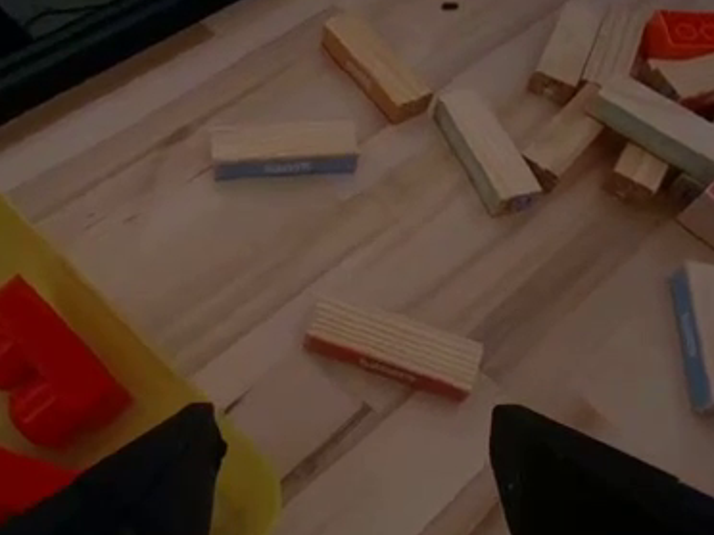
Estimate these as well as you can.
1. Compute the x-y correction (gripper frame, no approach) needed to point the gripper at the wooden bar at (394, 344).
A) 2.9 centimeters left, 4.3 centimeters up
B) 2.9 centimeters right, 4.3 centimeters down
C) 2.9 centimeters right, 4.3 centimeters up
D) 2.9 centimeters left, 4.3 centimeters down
B
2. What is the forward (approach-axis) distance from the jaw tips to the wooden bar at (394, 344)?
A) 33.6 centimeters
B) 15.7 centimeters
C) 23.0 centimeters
B
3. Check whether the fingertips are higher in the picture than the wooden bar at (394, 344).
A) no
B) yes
A
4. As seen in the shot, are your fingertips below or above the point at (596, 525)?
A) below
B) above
B
